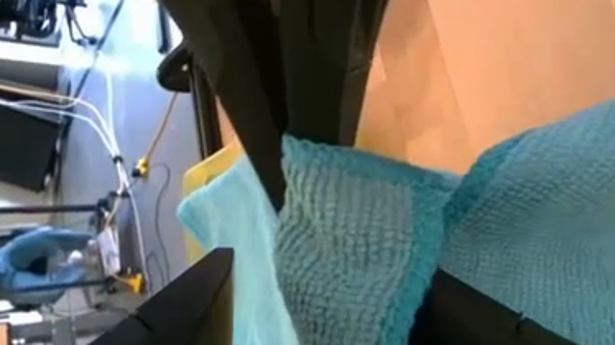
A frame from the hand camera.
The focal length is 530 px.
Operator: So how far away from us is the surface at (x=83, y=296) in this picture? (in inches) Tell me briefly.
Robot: Its depth is about 134.8 inches.
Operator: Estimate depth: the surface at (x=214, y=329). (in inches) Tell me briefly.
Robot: Estimated at 3.1 inches.
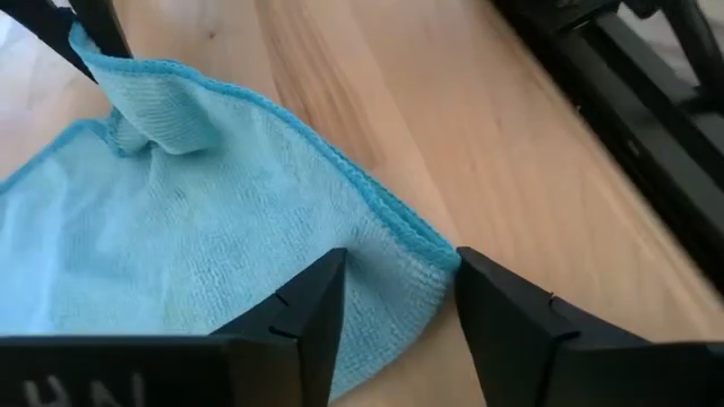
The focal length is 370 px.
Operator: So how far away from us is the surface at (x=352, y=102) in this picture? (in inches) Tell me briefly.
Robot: Its depth is about 5.5 inches.
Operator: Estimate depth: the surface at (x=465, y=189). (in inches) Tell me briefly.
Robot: Estimated at 4.4 inches.
